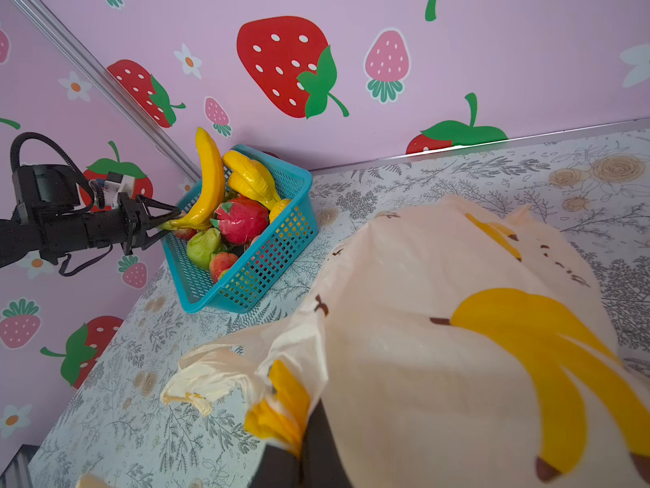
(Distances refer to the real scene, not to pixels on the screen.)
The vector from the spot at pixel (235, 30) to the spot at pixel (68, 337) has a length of 73 centimetres.
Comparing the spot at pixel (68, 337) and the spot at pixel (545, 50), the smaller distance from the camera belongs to the spot at pixel (545, 50).
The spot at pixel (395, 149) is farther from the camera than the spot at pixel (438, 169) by 8 centimetres.
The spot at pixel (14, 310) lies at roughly 53 centimetres from the camera.
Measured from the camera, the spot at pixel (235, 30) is 45 centimetres away.
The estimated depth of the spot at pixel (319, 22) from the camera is 40 centimetres.
